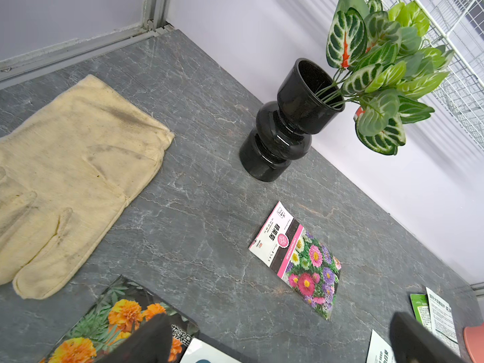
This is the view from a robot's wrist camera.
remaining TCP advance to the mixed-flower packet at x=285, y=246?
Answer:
0.247 m
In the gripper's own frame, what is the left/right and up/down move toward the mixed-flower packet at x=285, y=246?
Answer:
0.016 m right, 0.155 m down
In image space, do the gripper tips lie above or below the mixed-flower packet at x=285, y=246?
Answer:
below
